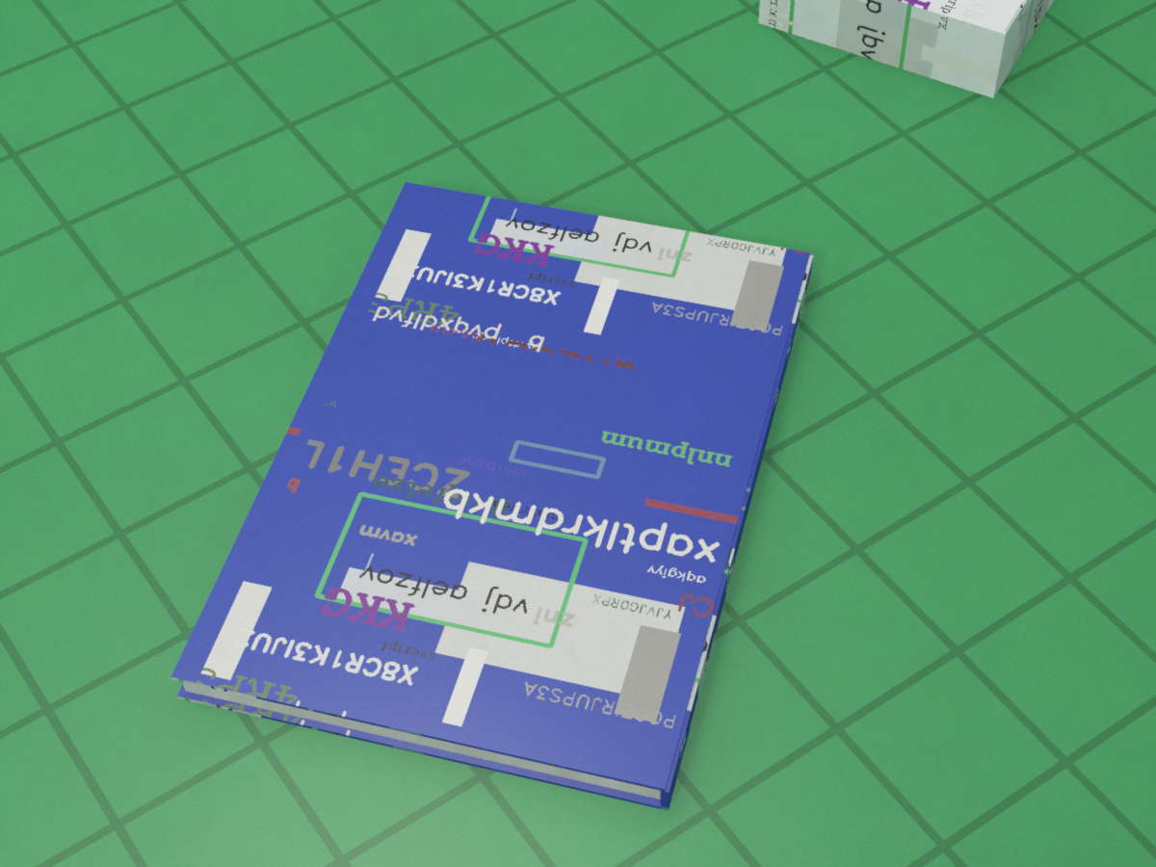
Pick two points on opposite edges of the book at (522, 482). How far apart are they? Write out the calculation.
Actual size ~ 12.9 cm
Edges: (292, 421), (740, 541)
Size in pixels = sqrt((740 - 292)**2 + (541 - 421)**2) = 464 px
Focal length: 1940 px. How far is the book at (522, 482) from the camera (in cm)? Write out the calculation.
Distance = focal length * actual size / size in pixels = 1940 * 12.9 / 464 = 53.9 cm
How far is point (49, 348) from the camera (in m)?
0.57
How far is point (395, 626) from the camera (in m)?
0.50
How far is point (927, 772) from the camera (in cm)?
47.8
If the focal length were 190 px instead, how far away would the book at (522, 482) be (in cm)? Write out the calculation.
Distance = focal length * actual size / size in pixels = 190 * 12.9 / 464 = 5.3 cm
